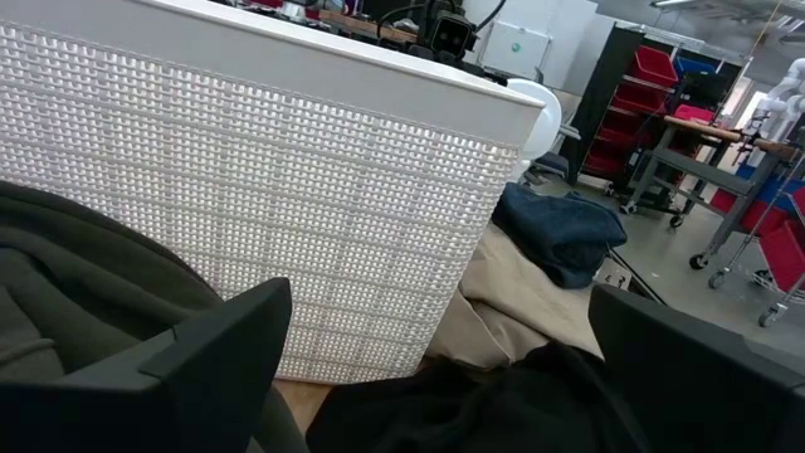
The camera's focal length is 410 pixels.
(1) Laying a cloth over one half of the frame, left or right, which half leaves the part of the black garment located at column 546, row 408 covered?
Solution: Right.
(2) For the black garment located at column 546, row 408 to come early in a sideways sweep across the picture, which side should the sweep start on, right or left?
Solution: Right.
